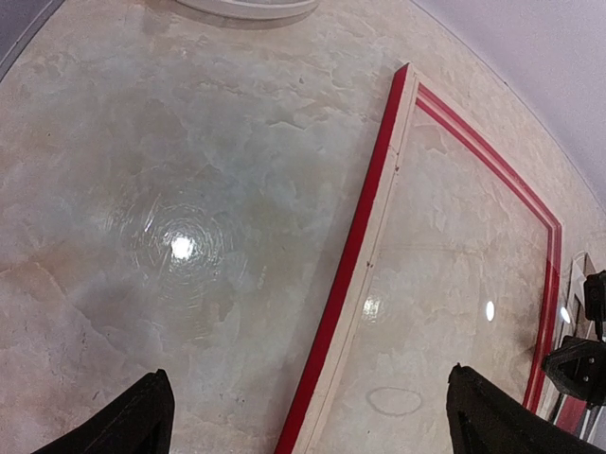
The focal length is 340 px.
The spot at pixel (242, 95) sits 0.212 meters from the camera.
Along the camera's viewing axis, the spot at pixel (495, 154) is 0.323 meters out.
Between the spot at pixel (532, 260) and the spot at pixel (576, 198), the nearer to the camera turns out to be the spot at pixel (532, 260).
